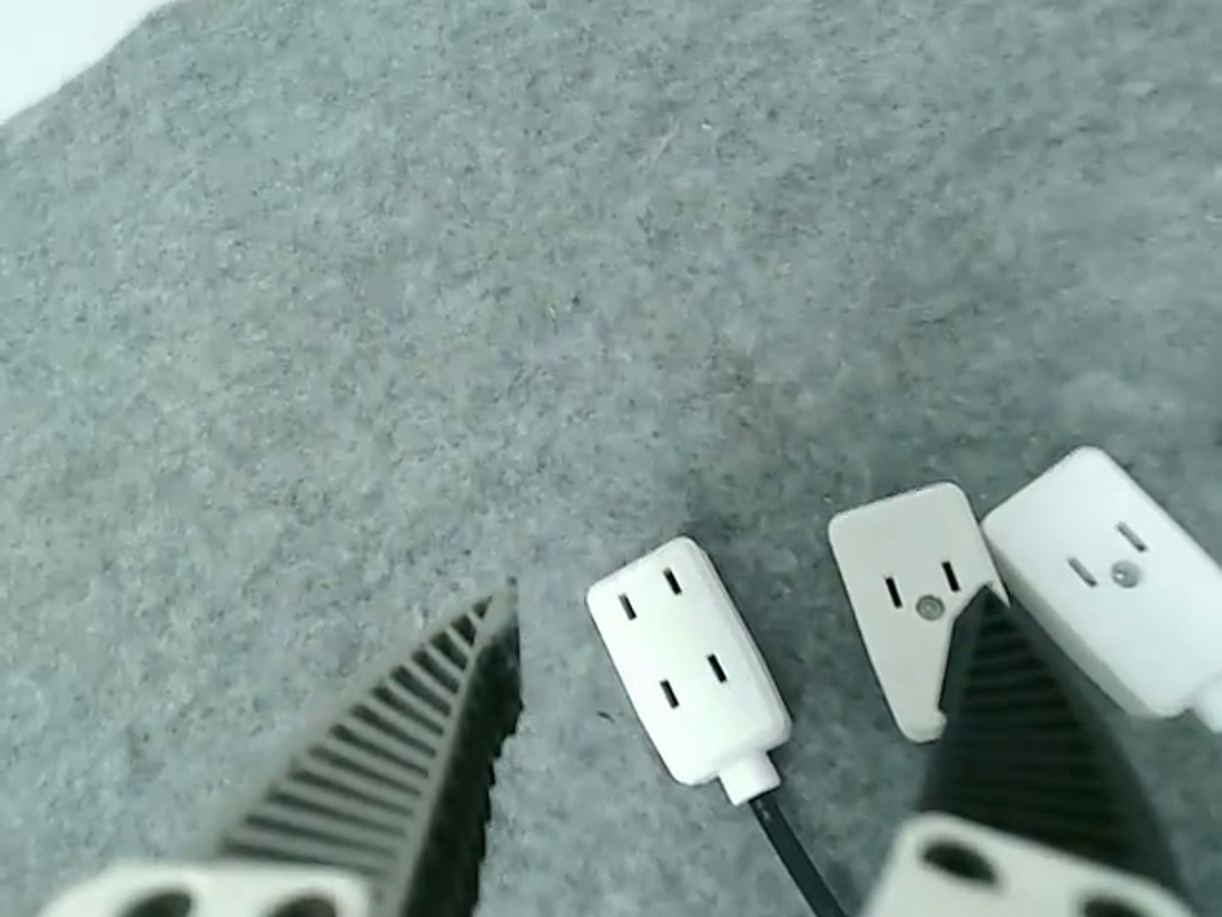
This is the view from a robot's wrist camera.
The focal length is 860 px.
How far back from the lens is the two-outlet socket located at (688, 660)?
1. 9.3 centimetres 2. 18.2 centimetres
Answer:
2.
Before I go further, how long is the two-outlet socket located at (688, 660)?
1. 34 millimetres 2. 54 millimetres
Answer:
2.
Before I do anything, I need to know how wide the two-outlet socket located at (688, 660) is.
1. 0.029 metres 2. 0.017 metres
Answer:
1.
